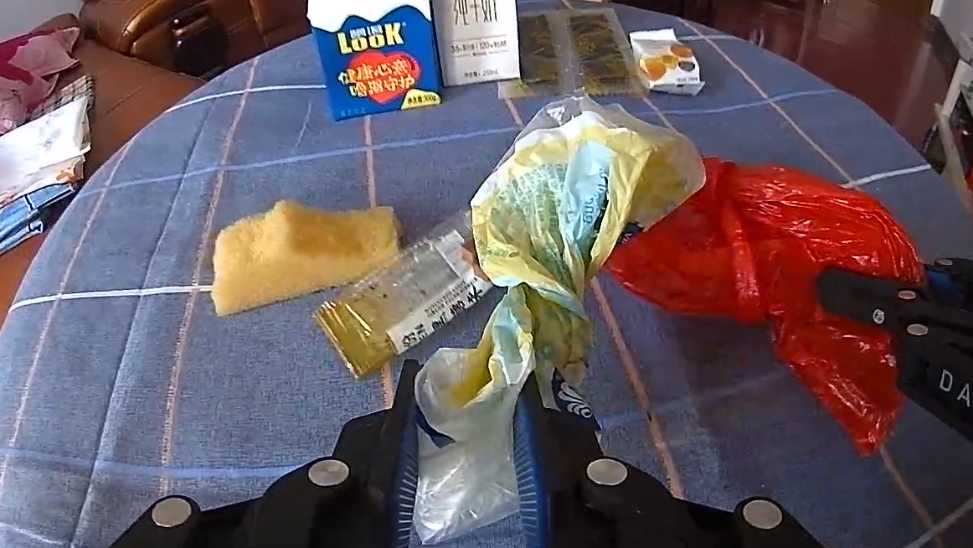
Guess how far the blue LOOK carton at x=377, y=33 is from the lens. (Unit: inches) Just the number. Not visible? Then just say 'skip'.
11.2

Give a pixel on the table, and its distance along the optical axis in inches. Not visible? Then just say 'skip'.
x=146, y=369, 7.4in

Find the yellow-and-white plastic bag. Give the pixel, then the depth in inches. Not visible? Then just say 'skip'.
x=565, y=218, 5.4in

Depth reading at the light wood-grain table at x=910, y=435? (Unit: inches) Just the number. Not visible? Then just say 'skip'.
skip

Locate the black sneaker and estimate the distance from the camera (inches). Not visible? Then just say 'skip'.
skip

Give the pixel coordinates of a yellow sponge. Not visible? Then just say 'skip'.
x=306, y=255

